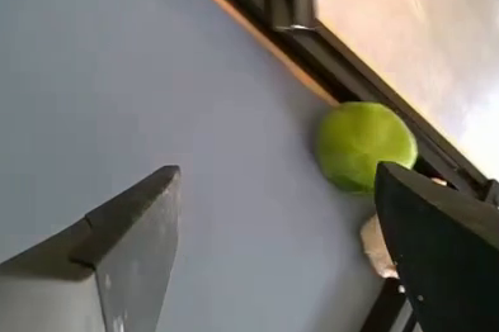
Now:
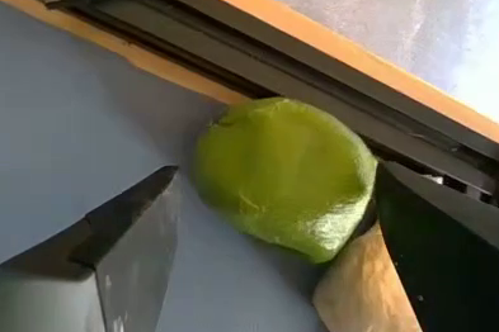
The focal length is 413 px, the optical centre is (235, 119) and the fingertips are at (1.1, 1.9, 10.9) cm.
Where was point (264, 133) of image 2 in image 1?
[367, 117]
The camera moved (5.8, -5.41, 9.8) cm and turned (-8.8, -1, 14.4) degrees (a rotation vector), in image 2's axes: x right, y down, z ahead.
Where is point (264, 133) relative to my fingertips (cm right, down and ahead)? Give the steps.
In image 1: (367, 117)
Lens distortion: small
With the camera's turn undone = (367, 117) rotated by (8.8, 1, -14.4) degrees = (365, 19)
Shift in y = 19 - 133 = -114 px
Pixels from centre = 19 - 119 = -100 px
Depth = (focal length * move down - pixels from centre * move ahead) / shift = (413 * (-5.41) - (-100) * 9.8) / (-114) = (-2234.33 - (-980)) / (-114) = -1254.33 / (-114) = 11.0 cm
Right of the camera = (x - centre x) * depth / focal length = (264 - 235) * 11.0 / 413 = 0.8 cm
Down from the camera = (y - centre y) * depth / focal length = (133 - 119) * 11.0 / 413 = 0.4 cm
From the fingertips = (right, down, depth) - fingertips = (0.8, 0.4, 11.0) - (1.1, 1.9, 10.9) = (-0.3, -1.5, 0.1) cm
Would closing now pinch that exact spot? maybe
